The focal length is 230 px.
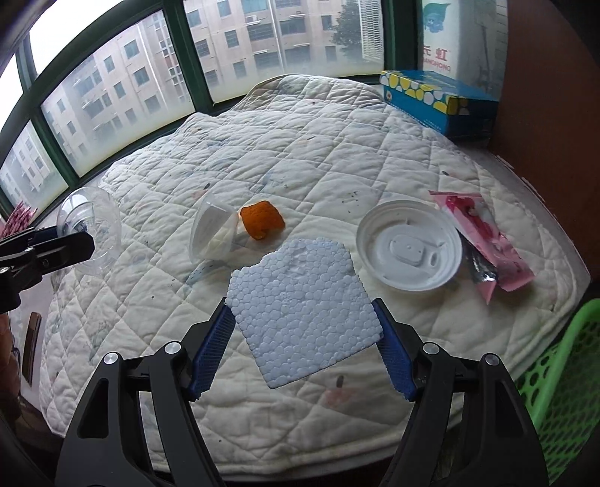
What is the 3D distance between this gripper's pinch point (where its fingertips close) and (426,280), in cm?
11.0

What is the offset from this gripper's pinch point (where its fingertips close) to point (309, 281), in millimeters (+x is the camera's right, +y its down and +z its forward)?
(3, -19, -26)

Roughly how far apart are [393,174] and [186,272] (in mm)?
266

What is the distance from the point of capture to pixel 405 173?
26.2 cm

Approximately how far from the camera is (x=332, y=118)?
1.283 ft

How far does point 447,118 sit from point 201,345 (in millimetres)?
412

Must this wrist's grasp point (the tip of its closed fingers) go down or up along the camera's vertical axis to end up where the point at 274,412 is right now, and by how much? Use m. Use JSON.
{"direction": "down", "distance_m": 0.082}

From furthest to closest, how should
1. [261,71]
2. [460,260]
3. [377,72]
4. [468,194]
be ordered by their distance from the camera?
[377,72] > [261,71] > [468,194] > [460,260]

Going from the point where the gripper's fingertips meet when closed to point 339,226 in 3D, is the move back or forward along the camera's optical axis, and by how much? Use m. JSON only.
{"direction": "forward", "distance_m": 0.097}

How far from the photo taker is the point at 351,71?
1.875 ft

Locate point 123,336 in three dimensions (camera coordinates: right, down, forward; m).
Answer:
(-0.192, 0.102, 0.179)

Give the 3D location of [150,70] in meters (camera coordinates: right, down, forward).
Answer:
(-0.429, -0.490, 0.411)

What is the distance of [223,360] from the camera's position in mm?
160

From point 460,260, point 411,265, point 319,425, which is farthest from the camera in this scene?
point 411,265

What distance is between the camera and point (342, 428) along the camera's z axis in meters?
0.116

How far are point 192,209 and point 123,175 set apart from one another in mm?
350

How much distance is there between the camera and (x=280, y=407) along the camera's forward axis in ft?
0.428

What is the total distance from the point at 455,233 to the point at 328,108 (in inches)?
14.83

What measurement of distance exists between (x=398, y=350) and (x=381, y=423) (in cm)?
9.3

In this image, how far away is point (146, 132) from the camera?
1.817ft

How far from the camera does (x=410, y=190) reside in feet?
0.795

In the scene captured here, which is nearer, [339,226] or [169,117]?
[339,226]

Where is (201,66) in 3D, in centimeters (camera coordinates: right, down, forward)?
(-27.7, -48.4, 45.5)

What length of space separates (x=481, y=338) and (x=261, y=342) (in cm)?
16.8

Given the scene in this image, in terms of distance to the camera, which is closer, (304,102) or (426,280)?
(426,280)

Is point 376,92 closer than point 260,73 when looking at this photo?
Yes

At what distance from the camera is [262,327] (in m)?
0.095
